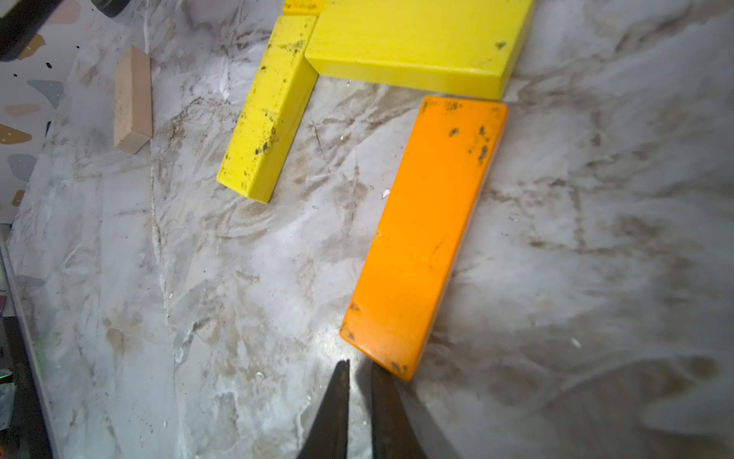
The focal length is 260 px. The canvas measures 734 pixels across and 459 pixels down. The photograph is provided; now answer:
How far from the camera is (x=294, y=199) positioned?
0.131 m

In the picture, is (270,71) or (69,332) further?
(69,332)

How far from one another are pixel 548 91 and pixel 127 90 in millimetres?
296

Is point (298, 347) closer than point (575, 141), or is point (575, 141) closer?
point (575, 141)

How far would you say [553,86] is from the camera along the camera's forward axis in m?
0.087

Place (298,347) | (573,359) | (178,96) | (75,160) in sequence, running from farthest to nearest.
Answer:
1. (75,160)
2. (178,96)
3. (298,347)
4. (573,359)

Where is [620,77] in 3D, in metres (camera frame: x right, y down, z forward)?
(0.080, -0.043, 0.079)

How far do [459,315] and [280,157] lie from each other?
0.108m

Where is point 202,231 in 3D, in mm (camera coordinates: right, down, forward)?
(-99, 2, 160)

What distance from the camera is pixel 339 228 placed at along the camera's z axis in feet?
0.380

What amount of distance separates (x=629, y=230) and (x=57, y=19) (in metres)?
0.655

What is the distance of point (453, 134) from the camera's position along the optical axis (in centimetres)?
8.5

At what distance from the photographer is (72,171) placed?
0.285 m

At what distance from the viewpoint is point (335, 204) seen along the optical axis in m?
0.119

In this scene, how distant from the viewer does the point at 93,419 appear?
0.604ft

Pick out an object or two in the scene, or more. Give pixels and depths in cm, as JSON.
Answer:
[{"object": "yellow column", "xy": [267, 116], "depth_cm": 12.8}, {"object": "pale block", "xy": [133, 99], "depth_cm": 20.8}, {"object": "yellow bar", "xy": [416, 43], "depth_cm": 9.6}, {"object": "orange block", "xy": [425, 238], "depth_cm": 8.4}]

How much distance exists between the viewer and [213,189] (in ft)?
0.533

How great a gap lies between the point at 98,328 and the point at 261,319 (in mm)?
177
